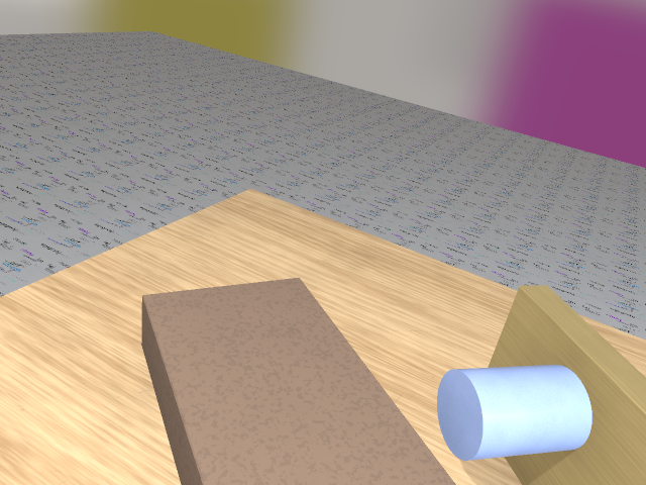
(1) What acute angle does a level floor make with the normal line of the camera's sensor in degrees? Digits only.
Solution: 27
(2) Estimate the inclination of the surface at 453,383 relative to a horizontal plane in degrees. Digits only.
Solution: 90
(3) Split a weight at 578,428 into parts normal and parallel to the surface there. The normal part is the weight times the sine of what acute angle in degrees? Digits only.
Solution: 17
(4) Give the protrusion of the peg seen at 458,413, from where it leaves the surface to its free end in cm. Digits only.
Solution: 6.8
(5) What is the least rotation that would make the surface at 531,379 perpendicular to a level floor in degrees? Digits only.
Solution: 88
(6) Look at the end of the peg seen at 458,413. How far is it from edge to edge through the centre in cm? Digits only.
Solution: 4.8
